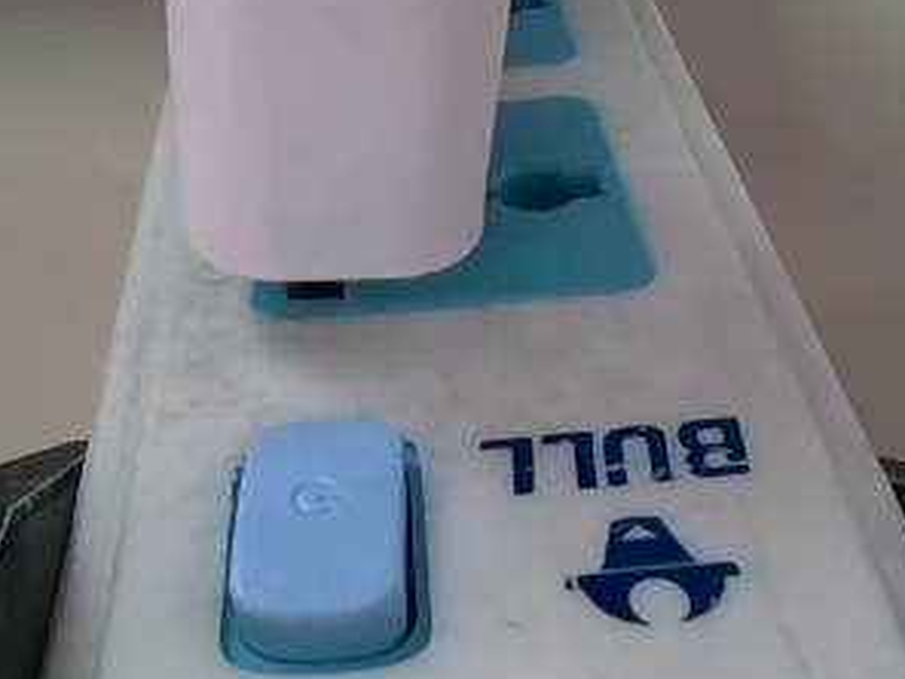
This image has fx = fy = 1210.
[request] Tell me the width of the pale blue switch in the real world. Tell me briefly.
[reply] The pale blue switch: about 1.1 cm.
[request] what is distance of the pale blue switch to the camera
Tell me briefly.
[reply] It's roughly 7.1 cm from the lens.
